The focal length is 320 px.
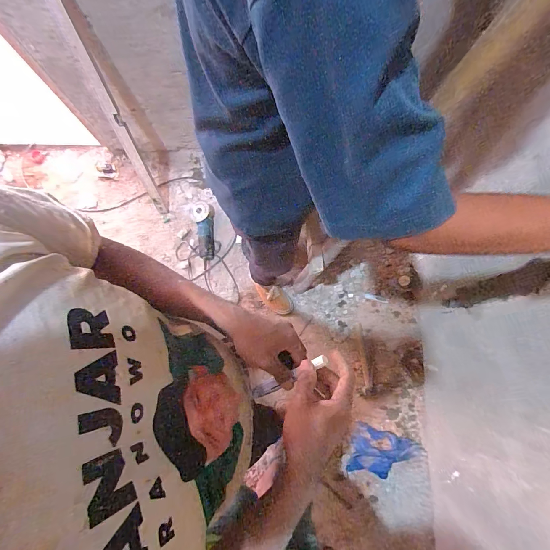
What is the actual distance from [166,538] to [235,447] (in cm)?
14.6

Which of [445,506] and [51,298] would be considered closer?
[51,298]

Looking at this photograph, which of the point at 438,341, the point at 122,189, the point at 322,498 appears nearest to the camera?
the point at 438,341

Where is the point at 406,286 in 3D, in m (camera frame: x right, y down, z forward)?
(0.569, 0.048, 1.397)

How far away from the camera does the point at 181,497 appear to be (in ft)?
0.820

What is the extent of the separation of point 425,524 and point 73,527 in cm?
145.6

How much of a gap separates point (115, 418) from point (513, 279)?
3.040 ft

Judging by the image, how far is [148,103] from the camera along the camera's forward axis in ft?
4.336

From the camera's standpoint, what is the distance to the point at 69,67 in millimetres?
1062

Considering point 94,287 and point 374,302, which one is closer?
point 94,287

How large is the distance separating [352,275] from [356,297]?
0.339ft

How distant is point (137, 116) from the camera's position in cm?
139.6

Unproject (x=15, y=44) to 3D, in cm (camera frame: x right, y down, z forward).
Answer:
(-83.2, -73.7, 103.6)

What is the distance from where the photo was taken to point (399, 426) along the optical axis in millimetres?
1321

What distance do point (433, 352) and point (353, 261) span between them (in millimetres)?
524

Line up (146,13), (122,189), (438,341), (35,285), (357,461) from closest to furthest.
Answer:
(35,285), (146,13), (438,341), (357,461), (122,189)

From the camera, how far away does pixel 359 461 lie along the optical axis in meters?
1.254

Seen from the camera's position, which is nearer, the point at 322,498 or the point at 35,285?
the point at 35,285

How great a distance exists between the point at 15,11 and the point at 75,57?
0.540 ft

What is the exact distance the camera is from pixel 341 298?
1477mm

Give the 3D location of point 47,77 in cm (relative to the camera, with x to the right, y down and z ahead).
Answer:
(-79.8, -69.3, 113.6)

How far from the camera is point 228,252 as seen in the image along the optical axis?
152.8cm

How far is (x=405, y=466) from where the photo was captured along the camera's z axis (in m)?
1.276
